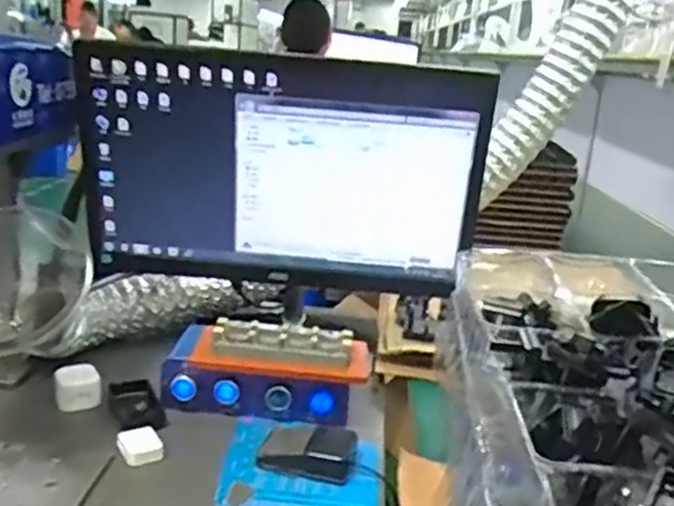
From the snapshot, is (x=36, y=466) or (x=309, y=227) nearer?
(x=36, y=466)

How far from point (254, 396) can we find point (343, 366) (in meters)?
0.107

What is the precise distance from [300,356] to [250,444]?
112mm

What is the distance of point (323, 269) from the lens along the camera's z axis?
0.861 metres

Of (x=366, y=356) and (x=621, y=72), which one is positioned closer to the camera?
(x=366, y=356)

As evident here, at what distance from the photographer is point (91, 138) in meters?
0.790

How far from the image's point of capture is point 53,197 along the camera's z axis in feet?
3.565

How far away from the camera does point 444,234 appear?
0.840m

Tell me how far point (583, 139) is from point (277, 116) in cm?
210.3

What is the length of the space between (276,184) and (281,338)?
0.182 meters

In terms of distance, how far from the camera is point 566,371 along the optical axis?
18.93 inches

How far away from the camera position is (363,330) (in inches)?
47.06

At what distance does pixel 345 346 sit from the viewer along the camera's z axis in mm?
816

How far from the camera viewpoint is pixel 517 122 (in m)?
1.118

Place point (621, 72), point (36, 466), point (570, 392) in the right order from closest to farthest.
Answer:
1. point (570, 392)
2. point (36, 466)
3. point (621, 72)

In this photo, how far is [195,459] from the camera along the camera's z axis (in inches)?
28.06

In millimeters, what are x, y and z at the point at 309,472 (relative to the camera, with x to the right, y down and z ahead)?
(-28, 225, 716)

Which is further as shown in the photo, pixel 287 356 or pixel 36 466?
pixel 287 356

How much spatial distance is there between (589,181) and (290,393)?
2147 mm

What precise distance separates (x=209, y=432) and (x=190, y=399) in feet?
0.194

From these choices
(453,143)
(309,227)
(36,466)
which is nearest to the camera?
(36,466)

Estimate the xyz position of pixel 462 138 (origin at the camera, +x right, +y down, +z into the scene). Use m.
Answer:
(0.141, -0.129, 0.783)

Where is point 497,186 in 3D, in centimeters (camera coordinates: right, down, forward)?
(25.9, -10.7, 112.3)
